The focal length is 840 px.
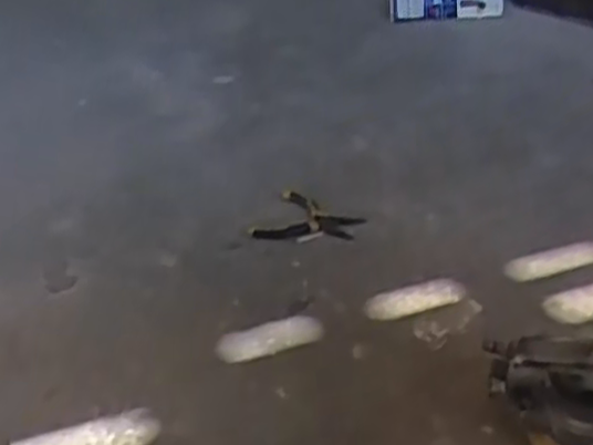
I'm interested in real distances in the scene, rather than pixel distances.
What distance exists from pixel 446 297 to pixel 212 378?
0.29 metres

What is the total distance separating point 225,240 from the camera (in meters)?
1.19

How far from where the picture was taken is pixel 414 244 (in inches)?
44.69

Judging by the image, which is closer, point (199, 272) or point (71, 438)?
point (71, 438)

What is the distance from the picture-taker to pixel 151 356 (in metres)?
0.96

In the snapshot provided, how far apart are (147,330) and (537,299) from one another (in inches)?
18.30

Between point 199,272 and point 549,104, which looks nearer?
point 199,272

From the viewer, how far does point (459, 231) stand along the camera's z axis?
115.0 cm

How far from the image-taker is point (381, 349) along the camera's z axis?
939 millimetres

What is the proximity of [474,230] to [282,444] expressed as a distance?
0.47 meters

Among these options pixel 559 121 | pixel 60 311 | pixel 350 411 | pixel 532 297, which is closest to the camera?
pixel 350 411

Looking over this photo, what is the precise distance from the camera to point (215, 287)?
1.08 m

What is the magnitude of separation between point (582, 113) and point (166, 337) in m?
0.78

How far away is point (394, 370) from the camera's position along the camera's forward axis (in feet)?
2.99

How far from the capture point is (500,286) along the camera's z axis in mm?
1007

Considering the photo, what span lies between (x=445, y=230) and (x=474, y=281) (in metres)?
0.14

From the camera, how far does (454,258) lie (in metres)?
1.11

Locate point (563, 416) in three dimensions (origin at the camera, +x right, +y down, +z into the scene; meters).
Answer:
(0.247, 0.179, 0.770)

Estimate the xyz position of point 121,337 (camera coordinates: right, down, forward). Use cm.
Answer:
(-20.9, 13.7, 100.3)

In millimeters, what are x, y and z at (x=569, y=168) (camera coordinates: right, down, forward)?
(403, -79, 1233)

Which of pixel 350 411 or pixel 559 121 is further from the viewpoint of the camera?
pixel 559 121

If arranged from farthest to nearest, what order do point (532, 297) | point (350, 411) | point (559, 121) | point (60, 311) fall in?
point (559, 121) > point (60, 311) > point (532, 297) > point (350, 411)

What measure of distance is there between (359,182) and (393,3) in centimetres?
85.8
